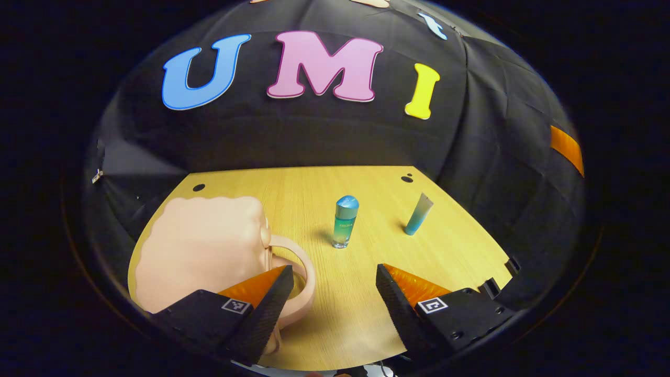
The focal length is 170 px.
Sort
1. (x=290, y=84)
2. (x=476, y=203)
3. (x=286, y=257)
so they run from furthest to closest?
1. (x=476, y=203)
2. (x=290, y=84)
3. (x=286, y=257)

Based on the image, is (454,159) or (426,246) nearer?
(426,246)

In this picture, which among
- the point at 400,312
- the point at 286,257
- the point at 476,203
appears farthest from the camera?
the point at 476,203

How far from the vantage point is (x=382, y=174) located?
703 millimetres

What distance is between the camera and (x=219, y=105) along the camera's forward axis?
0.383 metres

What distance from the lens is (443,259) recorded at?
0.331 m

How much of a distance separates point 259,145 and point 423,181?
2.278 ft

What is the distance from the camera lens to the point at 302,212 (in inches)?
18.09

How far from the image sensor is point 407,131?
646 mm

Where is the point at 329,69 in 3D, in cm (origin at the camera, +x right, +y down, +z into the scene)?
(-3.0, -44.7, 41.0)

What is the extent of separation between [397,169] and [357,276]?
0.610 m

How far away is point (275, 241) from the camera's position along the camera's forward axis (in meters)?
0.234

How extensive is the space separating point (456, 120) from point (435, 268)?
2.660 ft

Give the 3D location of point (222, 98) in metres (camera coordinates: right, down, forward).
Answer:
(-0.380, -0.346, 0.370)

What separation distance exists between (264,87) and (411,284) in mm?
617

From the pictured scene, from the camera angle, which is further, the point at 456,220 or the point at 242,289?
the point at 456,220

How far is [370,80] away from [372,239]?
0.579 m

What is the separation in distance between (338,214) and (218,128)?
536 millimetres

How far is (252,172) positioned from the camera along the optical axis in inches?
24.22

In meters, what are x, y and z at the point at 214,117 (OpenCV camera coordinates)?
(-0.425, -0.290, 0.404)

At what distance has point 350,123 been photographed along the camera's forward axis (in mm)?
576

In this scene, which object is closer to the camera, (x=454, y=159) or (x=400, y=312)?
(x=400, y=312)

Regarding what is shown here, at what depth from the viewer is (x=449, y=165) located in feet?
2.726
